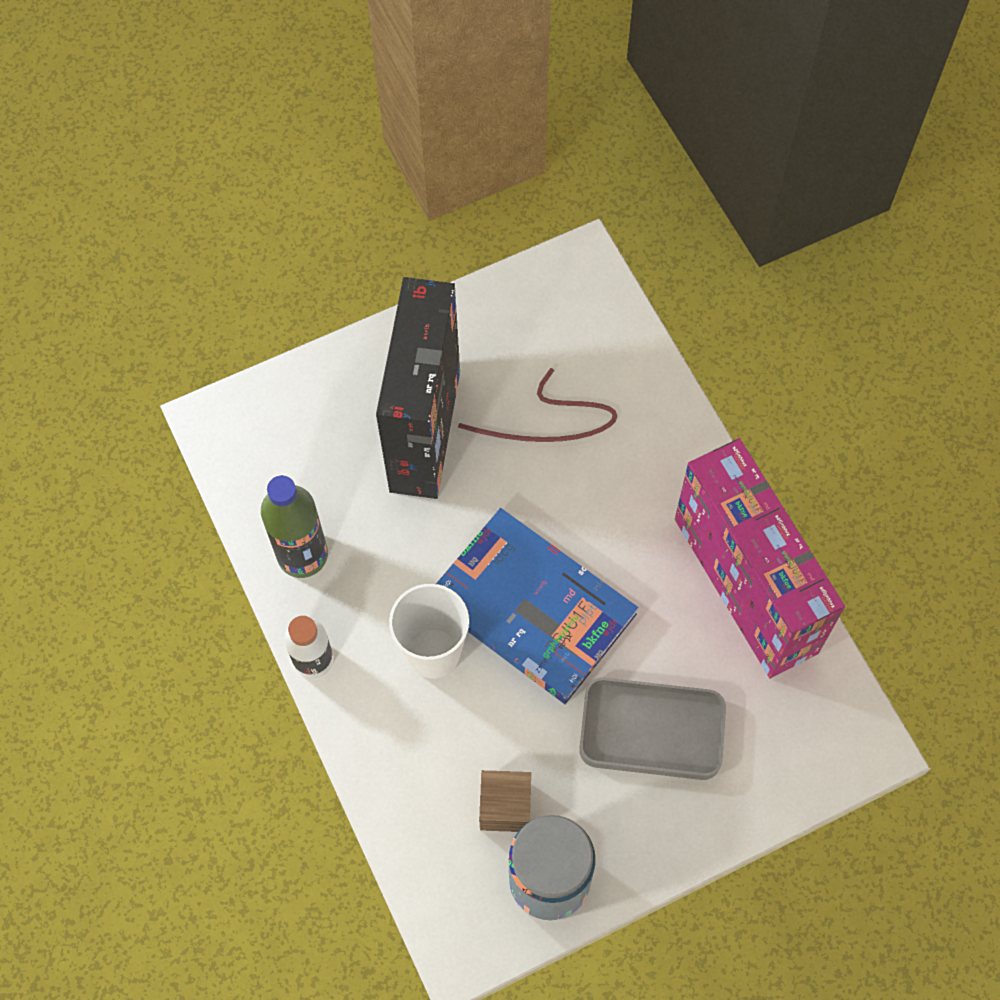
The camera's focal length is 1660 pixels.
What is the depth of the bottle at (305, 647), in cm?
181.8
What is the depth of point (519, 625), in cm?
184.4
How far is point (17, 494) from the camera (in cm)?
293.8
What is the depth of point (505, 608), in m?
1.852
